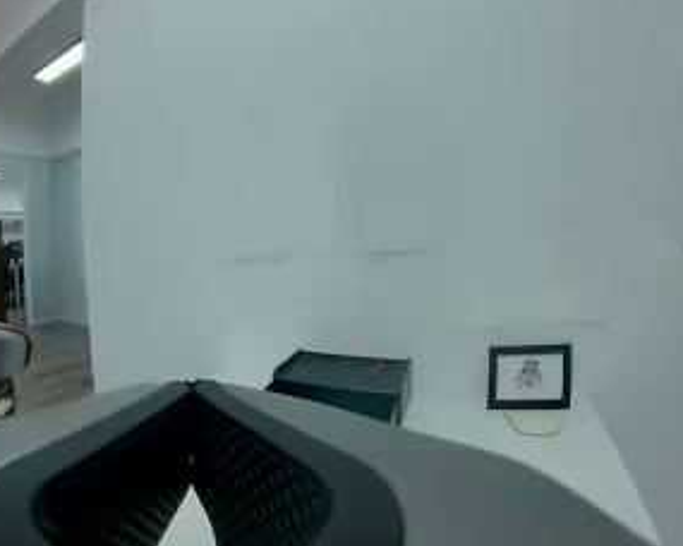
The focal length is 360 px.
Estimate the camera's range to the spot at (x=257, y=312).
82.5 centimetres
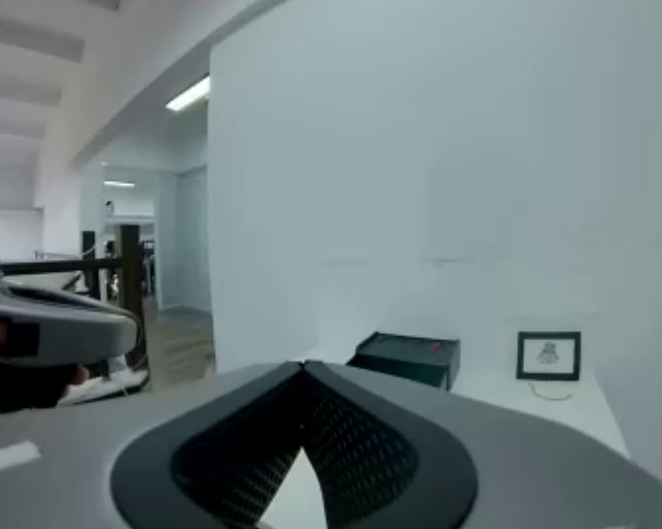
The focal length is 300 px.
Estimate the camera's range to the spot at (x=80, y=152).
240.5 centimetres
